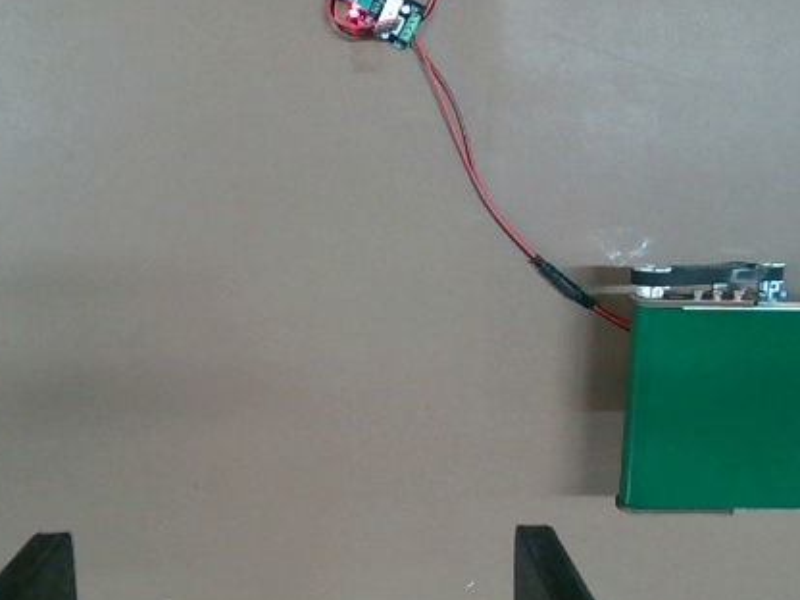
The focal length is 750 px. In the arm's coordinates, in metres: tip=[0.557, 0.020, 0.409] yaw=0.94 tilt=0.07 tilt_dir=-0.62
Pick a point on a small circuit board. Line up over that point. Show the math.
Small circuit board: pixel (385, 10)
Going straight down, the gripper lands at: (333, 260)
Gap right in the image: about 0.041 m
Gap up in the image: about 0.183 m
Image right, in the arm's axes = (cos(yaw), sin(yaw)) = (cos(0.94), sin(0.94)) = (0.590, 0.808)
Image up, in the arm's axes = (-sin(yaw), cos(yaw)) = (-0.808, 0.590)
Move = gap right * image right + gap up * image up = 0.041 * (0.590, 0.808) + 0.183 * (-0.808, 0.590) = (-0.124, 0.141) m
Goal = tip + move = (0.557, 0.020) + (-0.124, 0.141) = (0.433, 0.161) m
Length of the move = sqrt((-0.124)^2 + 0.141^2) = 0.188 m
Lined up already (within 0.02 m)? 0.188 >= 0.02, so no
